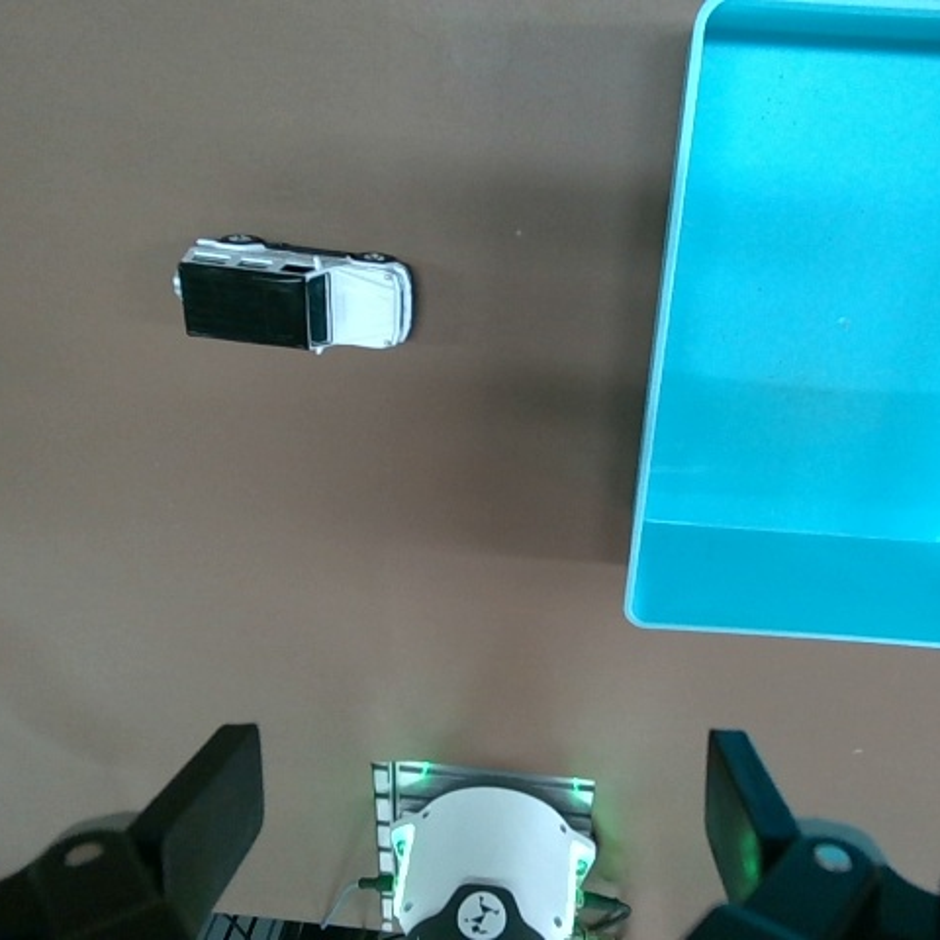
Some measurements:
Input: Point to the bin, then give the depth in mm. Write "missing" for anything that's not in the picture.
Output: (868, 296), 443 millimetres
Input: Give the pixel coordinates of the jeep. Write "missing" for anything that's not in the picture.
Output: (294, 300)
